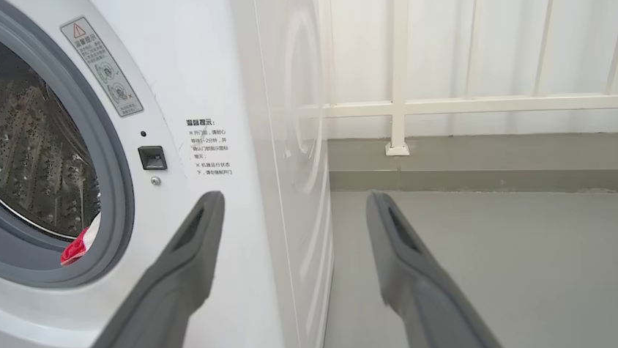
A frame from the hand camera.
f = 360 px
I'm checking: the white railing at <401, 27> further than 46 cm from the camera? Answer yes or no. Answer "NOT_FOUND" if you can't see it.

Yes.

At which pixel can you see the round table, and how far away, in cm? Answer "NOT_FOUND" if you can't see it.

NOT_FOUND

